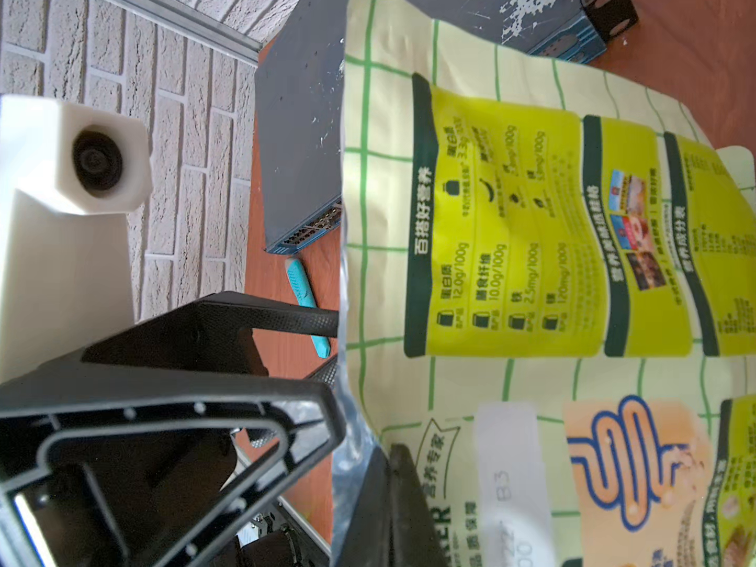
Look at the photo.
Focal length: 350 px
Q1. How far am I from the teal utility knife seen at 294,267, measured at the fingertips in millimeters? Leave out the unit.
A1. 445

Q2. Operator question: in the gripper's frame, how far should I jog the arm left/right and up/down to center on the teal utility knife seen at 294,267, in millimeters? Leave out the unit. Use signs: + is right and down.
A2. (-148, 141)

